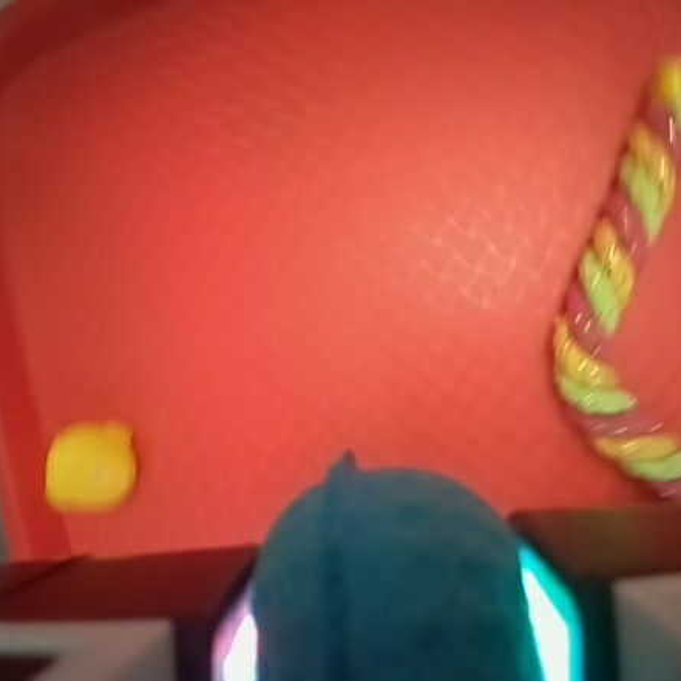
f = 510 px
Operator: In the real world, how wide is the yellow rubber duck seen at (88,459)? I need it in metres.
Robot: About 0.033 metres
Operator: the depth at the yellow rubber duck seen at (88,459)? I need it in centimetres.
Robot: About 18.1 centimetres
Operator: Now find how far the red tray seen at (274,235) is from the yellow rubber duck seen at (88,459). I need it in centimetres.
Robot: About 10.5 centimetres
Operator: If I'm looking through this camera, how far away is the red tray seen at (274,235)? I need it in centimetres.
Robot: About 17.7 centimetres
